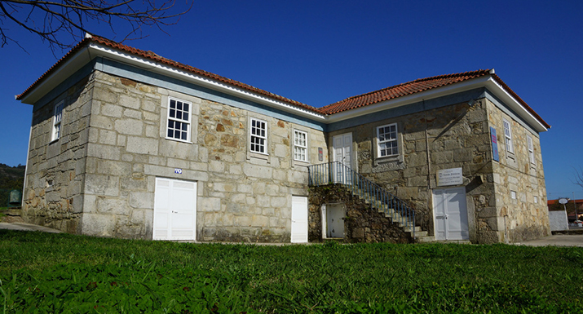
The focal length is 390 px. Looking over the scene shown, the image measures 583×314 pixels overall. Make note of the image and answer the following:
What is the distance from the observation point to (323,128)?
15.5 meters

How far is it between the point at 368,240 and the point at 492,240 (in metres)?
3.50

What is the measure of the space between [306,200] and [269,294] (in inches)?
436

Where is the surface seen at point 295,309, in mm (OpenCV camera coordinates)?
(30, 1111, 2828)

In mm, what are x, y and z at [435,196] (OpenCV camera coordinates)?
(4606, 1249, 12383)

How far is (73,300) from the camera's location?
2455 millimetres

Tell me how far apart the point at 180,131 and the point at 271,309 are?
8.80 m

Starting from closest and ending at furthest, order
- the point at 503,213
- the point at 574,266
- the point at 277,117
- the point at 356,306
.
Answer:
1. the point at 356,306
2. the point at 574,266
3. the point at 503,213
4. the point at 277,117

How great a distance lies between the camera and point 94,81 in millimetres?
9594

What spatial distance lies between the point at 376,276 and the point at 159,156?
25.8 ft

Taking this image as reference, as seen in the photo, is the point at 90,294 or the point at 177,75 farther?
the point at 177,75

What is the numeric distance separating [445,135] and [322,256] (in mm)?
8118

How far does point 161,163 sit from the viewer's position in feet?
34.4

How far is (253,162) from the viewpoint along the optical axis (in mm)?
12570

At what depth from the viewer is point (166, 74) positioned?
1091 centimetres

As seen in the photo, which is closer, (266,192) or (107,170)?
(107,170)

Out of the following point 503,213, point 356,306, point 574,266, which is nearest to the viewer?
point 356,306

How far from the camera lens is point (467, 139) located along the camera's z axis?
39.2 ft

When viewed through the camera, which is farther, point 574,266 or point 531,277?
point 574,266

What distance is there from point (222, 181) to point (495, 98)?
9.13 m

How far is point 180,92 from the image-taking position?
11172 millimetres

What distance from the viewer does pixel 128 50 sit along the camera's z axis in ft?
32.3

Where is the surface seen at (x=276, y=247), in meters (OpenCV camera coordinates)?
(-0.29, 1.77, 7.58)
